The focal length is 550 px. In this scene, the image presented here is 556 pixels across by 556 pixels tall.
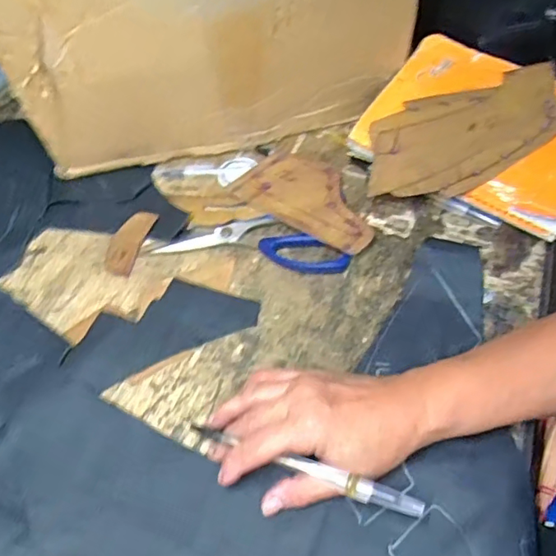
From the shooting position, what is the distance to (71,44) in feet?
1.36

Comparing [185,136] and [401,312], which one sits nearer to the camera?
[401,312]

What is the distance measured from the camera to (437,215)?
0.49 metres

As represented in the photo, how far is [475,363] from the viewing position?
0.36 meters

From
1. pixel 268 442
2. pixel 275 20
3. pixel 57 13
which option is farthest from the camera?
pixel 275 20

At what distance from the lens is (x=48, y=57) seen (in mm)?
422

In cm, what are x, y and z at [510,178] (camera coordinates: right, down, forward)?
(19.1, -8.2, 45.2)

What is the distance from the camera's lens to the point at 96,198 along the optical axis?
0.53 meters

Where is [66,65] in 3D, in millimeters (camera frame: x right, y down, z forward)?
(-165, -166, 429)

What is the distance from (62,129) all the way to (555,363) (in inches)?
16.89

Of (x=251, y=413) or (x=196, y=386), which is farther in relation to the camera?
(x=196, y=386)

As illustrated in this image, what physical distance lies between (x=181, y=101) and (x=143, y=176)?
0.09 meters

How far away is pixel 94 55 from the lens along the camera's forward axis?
16.72 inches

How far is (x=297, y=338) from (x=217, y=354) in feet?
0.21

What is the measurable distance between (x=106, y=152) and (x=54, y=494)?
300mm

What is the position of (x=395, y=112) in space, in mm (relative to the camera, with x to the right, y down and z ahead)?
(108, -152, 506)

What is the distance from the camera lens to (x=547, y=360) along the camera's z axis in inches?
13.65

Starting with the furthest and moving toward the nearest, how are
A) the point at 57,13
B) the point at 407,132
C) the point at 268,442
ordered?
1. the point at 407,132
2. the point at 57,13
3. the point at 268,442

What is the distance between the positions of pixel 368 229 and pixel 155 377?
0.22 meters

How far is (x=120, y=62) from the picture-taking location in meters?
0.43

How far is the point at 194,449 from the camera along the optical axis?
0.39m

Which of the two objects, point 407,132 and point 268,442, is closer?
point 268,442

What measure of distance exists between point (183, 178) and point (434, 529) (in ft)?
1.23
